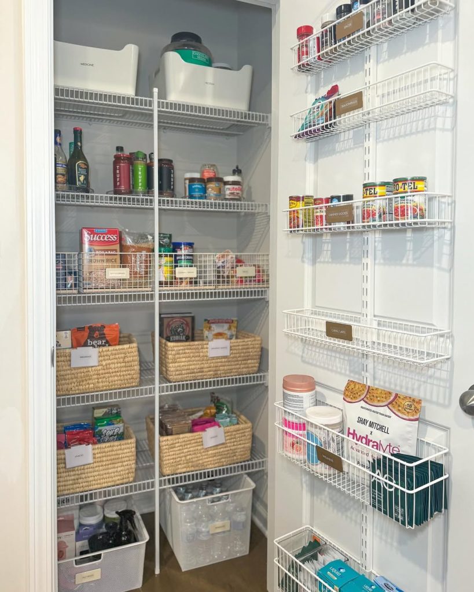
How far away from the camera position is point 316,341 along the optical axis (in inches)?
64.2

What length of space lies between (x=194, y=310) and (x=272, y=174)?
0.99 m

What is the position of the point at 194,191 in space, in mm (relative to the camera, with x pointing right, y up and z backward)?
(-200, 491, -2332)

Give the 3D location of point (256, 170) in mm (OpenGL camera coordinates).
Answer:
(99, 653, -2590)

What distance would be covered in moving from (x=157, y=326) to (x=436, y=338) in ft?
4.26

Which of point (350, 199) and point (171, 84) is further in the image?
point (171, 84)

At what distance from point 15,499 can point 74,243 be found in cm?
120

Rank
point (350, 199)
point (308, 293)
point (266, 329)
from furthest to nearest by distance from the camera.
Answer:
point (266, 329)
point (308, 293)
point (350, 199)

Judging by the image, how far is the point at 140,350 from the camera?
261 centimetres

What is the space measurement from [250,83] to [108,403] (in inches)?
67.4

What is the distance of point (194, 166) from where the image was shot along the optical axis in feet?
8.83

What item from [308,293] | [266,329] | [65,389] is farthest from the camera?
[266,329]

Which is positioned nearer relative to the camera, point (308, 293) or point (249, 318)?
point (308, 293)

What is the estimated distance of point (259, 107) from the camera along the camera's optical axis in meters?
2.57

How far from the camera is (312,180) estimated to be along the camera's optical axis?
168 centimetres

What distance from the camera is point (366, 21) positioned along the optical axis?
1324mm

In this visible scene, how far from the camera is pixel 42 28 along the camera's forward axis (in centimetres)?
158

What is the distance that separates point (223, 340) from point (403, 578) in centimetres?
126

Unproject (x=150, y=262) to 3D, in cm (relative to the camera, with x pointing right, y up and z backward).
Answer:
(-39, 15, -223)

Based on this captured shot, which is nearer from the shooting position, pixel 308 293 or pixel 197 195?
pixel 308 293

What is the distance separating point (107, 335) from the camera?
2193 millimetres

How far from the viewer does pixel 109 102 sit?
212cm

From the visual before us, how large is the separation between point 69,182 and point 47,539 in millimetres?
1412
